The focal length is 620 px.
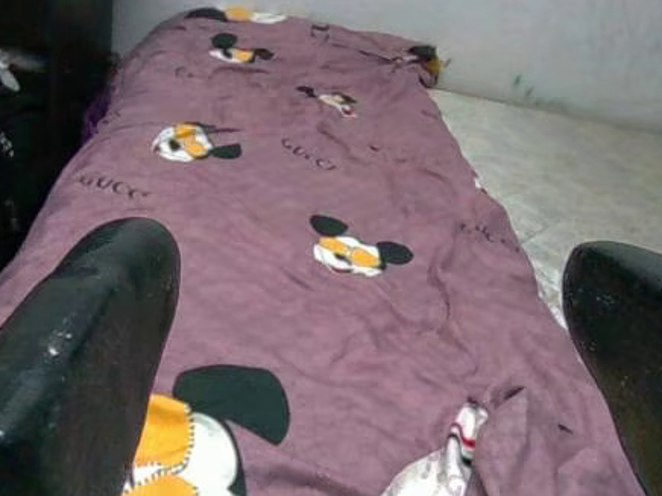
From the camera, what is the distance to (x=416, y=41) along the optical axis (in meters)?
1.434

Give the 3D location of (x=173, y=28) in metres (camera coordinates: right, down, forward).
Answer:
(-0.329, -0.461, 1.274)

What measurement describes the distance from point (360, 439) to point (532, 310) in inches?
12.40

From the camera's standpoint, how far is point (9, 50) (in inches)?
41.20

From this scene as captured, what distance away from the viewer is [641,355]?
82mm

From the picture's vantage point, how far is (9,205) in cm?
106.8

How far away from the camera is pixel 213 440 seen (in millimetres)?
493

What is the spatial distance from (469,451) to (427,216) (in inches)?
17.39

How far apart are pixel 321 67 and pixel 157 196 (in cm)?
59.9

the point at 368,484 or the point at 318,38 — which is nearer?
the point at 368,484

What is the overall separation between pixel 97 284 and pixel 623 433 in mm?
73

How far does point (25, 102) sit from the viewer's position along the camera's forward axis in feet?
3.516

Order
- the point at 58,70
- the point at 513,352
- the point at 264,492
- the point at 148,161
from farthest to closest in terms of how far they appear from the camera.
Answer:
the point at 58,70, the point at 148,161, the point at 513,352, the point at 264,492

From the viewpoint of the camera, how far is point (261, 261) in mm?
721

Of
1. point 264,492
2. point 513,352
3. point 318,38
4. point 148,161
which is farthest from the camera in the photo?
point 318,38

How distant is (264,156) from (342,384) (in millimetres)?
459

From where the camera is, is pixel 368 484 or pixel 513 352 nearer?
pixel 368 484

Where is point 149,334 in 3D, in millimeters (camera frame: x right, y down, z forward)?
(-26, 12, 89)

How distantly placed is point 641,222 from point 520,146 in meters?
0.295

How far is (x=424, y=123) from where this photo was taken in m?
1.198

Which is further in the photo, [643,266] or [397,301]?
[397,301]

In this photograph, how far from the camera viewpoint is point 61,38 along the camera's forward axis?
1084 millimetres

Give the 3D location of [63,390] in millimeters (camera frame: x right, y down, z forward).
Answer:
(-26, 14, 62)
